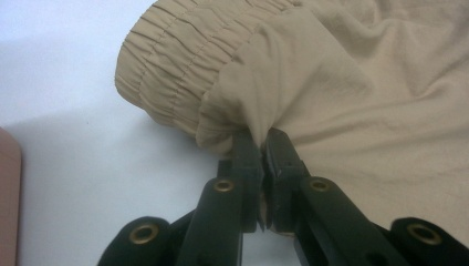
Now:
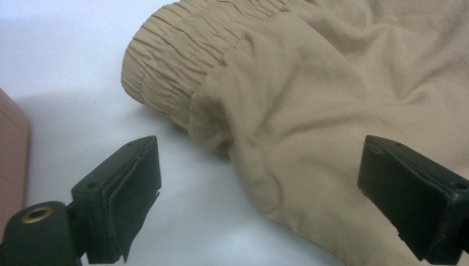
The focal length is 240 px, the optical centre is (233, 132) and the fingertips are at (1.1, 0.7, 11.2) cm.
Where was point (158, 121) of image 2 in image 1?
[163, 135]
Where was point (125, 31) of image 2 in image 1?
[115, 45]
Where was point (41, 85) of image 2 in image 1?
[32, 110]
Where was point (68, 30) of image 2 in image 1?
[58, 49]
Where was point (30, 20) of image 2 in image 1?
[21, 42]
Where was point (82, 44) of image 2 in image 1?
[72, 63]
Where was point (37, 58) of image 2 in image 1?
[27, 81]
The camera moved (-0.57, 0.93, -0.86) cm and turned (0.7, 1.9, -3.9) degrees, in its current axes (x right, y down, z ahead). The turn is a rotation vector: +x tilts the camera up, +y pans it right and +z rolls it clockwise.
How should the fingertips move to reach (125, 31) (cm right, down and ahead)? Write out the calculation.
Same point in image 1: (115, 45)
Lens distortion: small
Without the rotation = (115, 45) rotated by (-0.7, -1.9, 3.9) degrees = (112, 39)
Parallax in x = 112 − 125 = -13 px
Pixels from centre = 112 − 233 = -121 px
Depth = (focal length × move right − pixels from centre × move ahead) ÷ parallax = (240 × (-0.57) − (-121) × (-0.86)) ÷ (-13) = (-136.8 − 104.06) ÷ (-13) = -240.86 ÷ (-13) = 18.5 cm
Right of the camera = (x − centre x) × depth ÷ focal length = (125 − 233) × 18.5 ÷ 240 = -8.3 cm
Down from the camera = (y − centre y) × depth ÷ focal length = (31 − 132) × 18.5 ÷ 240 = -7.8 cm
Offset = (right, down, depth) − fingertips = (-8.3, -7.8, 18.5) − (1.1, 0.7, 11.2) = (-9.4, -8.5, 7.3) cm
Would the fingertips close on that exact spot? no
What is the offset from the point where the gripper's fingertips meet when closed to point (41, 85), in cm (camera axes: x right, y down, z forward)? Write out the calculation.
Same point in image 1: (32, 110)
Lens distortion: small
Without the rotation = (32, 110) rotated by (-0.7, -1.9, 3.9) degrees = (20, 98)
Parallax in x = 20 − 41 = -21 px
Pixels from centre = 20 − 233 = -213 px
Depth = (focal length × move right − pixels from centre × move ahead) ÷ parallax = (240 × (-0.57) − (-213) × (-0.86)) ÷ (-21) = (-136.8 − 183.18) ÷ (-21) = -319.98 ÷ (-21) = 15.2 cm
Right of the camera = (x − centre x) × depth ÷ focal length = (41 − 233) × 15.2 ÷ 240 = -12.2 cm
Down from the camera = (y − centre y) × depth ÷ focal length = (85 − 132) × 15.2 ÷ 240 = -3.0 cm
Offset = (right, down, depth) − fingertips = (-12.2, -3.0, 15.2) − (1.1, 0.7, 11.2) = (-13.3, -3.7, 4.0) cm
Would the fingertips close on that exact spot? no
